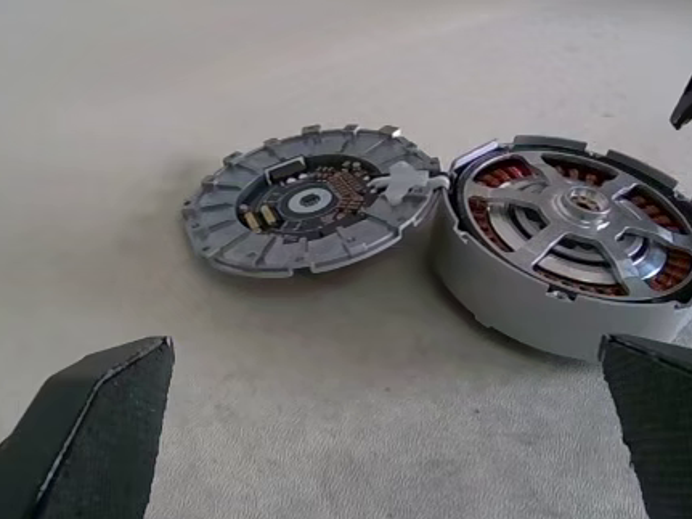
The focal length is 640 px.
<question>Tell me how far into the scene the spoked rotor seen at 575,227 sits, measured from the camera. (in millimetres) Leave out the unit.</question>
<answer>199</answer>
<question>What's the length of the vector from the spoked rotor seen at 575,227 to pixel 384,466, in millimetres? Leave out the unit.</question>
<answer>96</answer>
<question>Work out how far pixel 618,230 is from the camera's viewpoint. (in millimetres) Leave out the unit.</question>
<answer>200</answer>
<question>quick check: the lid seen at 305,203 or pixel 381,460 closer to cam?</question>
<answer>pixel 381,460</answer>
